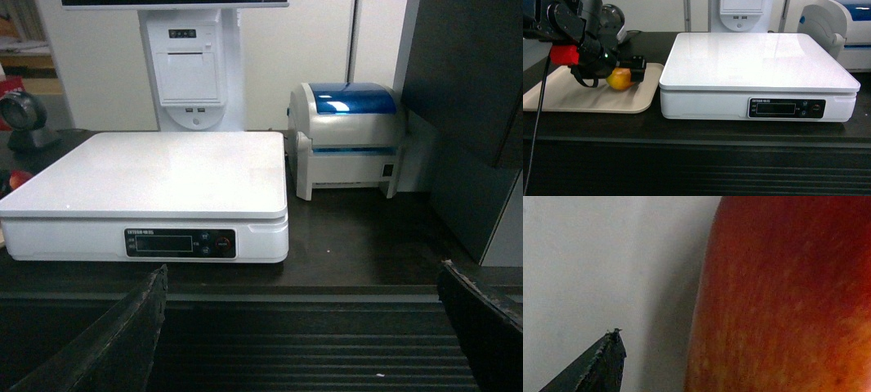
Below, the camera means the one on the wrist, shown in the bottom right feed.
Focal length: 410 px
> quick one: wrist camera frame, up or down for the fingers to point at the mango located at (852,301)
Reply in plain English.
I'd say up.
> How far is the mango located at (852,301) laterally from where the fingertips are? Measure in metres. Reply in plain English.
That's 0.006 m right.
